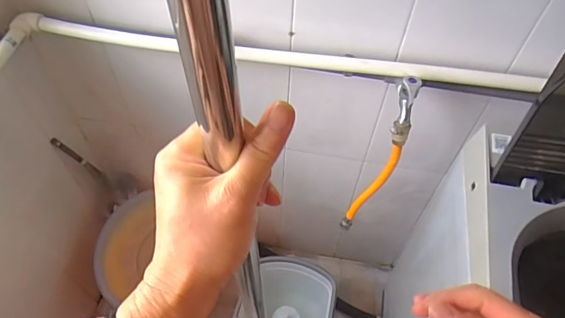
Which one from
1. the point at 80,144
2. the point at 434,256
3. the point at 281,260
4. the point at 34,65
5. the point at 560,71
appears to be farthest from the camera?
the point at 281,260

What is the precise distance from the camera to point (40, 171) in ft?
3.497

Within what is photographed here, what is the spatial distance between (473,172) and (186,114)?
2.916ft

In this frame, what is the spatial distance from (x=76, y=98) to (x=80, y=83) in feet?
0.137

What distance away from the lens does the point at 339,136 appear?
102.5 cm

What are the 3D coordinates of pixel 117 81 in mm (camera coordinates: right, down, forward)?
(-449, -211, 1159)

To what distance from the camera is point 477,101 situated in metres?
0.872

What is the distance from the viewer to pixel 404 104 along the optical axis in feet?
2.379

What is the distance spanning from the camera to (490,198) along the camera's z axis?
63.2cm

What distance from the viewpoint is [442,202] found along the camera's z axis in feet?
2.774

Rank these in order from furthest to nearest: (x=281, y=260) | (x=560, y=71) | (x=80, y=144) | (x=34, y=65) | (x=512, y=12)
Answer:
(x=281, y=260) > (x=80, y=144) > (x=34, y=65) > (x=512, y=12) > (x=560, y=71)

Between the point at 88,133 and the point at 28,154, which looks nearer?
the point at 28,154

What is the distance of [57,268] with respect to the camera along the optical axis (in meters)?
1.157

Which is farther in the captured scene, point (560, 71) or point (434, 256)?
point (434, 256)

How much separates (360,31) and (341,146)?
0.330 meters

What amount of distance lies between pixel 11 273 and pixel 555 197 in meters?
1.180

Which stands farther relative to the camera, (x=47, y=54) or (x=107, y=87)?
(x=107, y=87)

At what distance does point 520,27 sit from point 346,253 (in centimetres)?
103.9

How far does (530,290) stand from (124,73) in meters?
1.222

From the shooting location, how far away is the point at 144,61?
1.187 metres

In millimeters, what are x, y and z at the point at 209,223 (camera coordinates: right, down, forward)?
(-41, 36, 238)

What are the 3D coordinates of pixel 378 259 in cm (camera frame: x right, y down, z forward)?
(34.7, 36.3, 153.2)

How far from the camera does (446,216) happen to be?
0.813 meters
